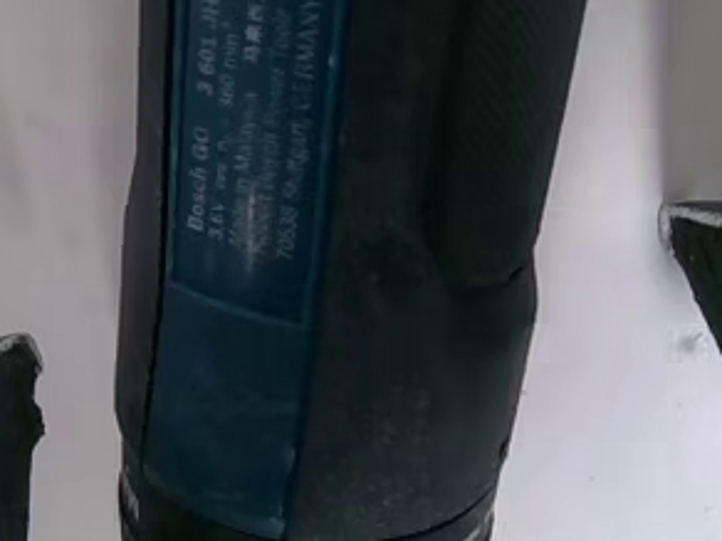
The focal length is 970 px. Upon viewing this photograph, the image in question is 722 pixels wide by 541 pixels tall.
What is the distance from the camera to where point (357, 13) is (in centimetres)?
7.1

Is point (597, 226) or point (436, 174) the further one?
point (597, 226)

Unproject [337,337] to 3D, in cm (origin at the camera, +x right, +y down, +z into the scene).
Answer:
(-0.2, 0.6, 8.2)

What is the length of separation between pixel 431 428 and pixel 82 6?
0.185ft

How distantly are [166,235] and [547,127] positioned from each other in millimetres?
33

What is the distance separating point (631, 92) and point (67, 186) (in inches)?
2.48

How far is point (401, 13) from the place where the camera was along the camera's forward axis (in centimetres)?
7.1

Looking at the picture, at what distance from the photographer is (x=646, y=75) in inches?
4.03

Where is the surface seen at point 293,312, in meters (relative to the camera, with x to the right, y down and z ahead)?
(-0.006, 0.003, 0.081)

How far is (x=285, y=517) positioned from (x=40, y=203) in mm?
48

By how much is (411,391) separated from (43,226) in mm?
52

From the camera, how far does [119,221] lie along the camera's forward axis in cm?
11.2

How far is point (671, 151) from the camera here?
0.347ft

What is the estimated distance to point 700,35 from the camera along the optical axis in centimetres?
10.0

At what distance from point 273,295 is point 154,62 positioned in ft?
0.069

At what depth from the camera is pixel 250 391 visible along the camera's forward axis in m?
0.083

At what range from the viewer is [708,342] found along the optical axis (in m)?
0.114

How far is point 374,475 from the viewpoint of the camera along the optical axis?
0.294 ft

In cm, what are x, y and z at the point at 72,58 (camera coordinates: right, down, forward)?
(-3.1, -2.3, 10.2)
